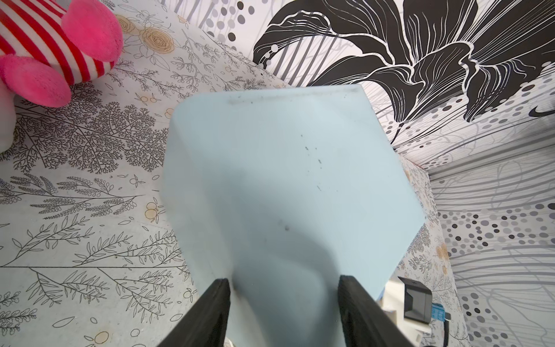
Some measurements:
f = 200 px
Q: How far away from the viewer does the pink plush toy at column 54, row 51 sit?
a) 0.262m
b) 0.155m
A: b)
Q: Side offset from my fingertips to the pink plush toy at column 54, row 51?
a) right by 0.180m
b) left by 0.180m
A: b)
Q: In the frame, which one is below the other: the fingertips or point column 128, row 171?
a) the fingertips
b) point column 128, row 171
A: a)
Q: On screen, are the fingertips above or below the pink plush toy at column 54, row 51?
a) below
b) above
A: a)
